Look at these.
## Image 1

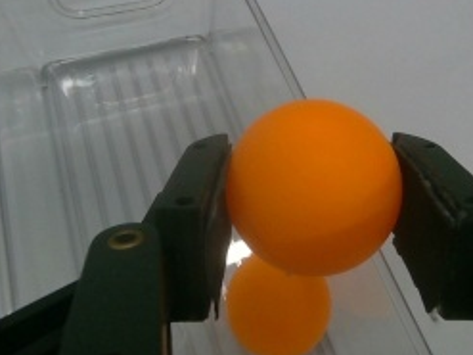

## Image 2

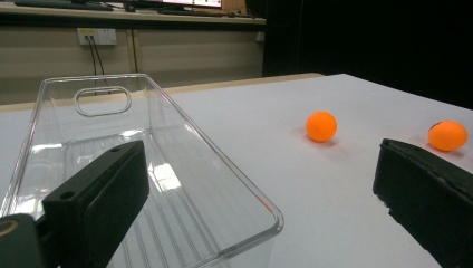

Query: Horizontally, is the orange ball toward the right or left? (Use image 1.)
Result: Right.
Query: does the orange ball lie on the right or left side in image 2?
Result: Right.
